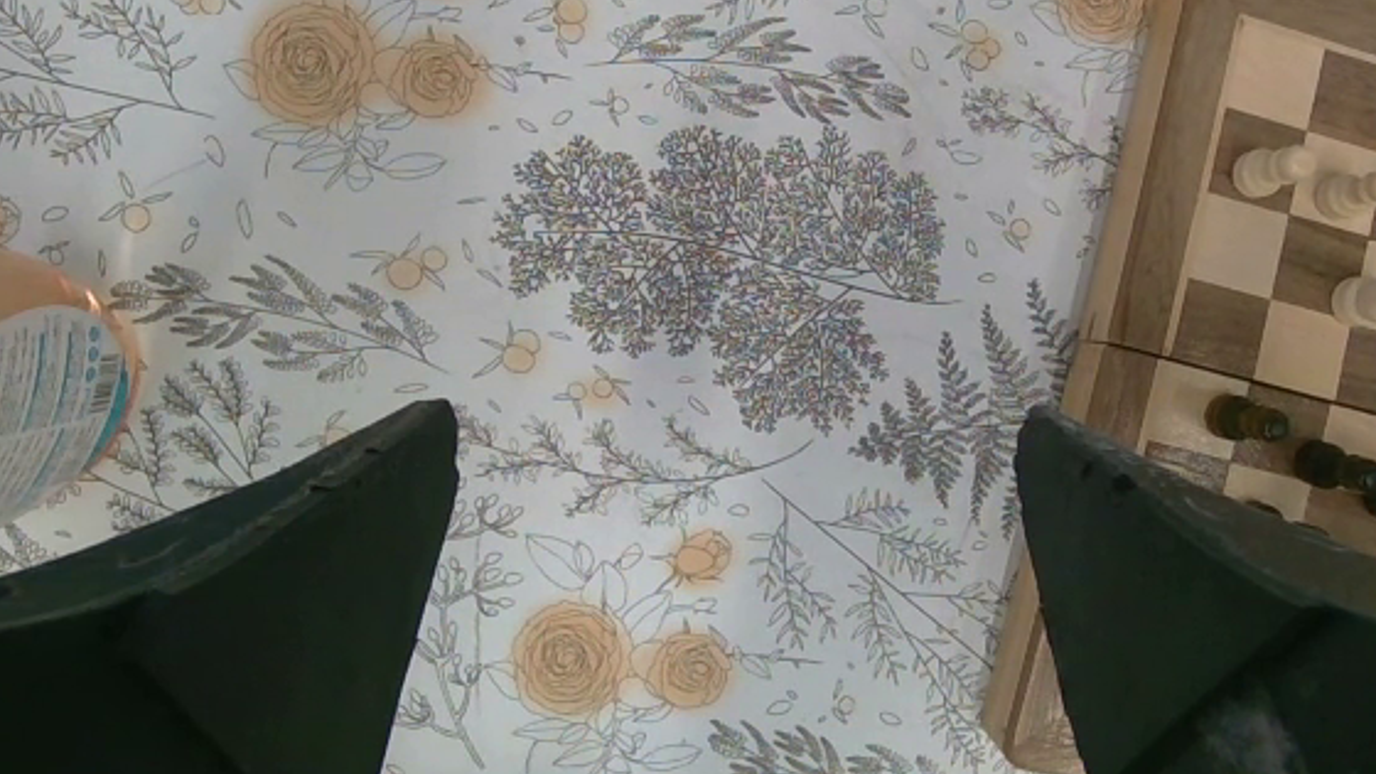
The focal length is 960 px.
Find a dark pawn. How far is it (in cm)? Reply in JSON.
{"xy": [1234, 418], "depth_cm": 31.4}
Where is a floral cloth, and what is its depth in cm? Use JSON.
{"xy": [627, 79], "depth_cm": 33.0}
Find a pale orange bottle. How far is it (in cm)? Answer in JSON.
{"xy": [43, 357], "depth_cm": 25.9}
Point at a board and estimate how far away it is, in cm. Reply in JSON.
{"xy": [1271, 55], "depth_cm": 32.6}
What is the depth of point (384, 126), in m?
0.322
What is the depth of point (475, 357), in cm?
32.4
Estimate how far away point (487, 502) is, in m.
0.324
